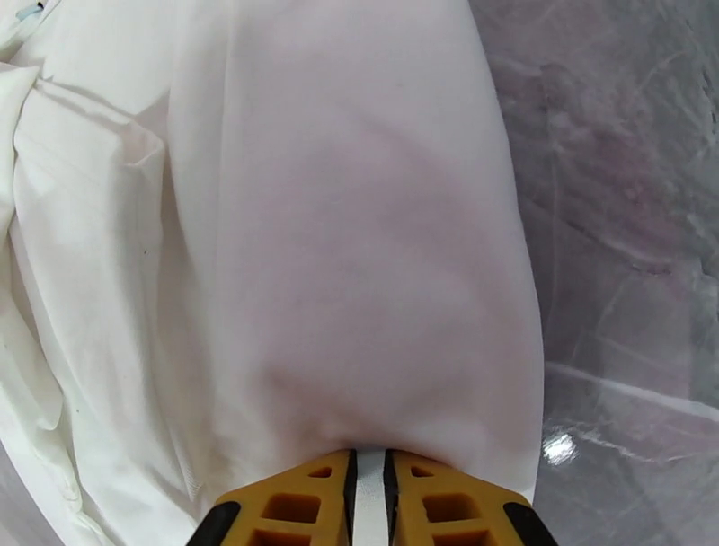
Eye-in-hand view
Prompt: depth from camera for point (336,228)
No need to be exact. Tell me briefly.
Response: Along the camera's viewing axis, point (336,228) is 8 centimetres out.

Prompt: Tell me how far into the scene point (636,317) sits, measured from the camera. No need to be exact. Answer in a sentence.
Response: Seen from the camera, point (636,317) lies at a depth of 8 centimetres.

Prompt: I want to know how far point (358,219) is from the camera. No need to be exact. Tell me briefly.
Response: Point (358,219) has a depth from the camera of 8 centimetres.

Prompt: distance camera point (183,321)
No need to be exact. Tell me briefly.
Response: Point (183,321) has a depth from the camera of 9 centimetres.

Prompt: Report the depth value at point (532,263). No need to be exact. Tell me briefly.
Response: The picture puts point (532,263) at a depth of 8 centimetres.

